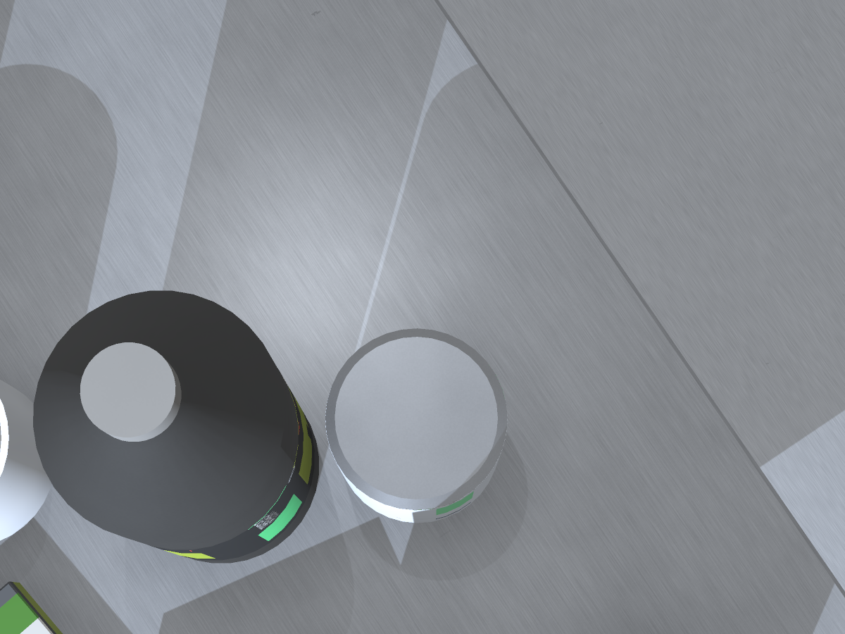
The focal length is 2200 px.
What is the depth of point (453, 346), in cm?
89.3
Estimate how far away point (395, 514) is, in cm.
94.4
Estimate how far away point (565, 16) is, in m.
2.00
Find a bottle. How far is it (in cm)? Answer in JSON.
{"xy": [175, 429], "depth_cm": 71.2}
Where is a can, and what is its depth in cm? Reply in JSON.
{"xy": [416, 424], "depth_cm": 88.8}
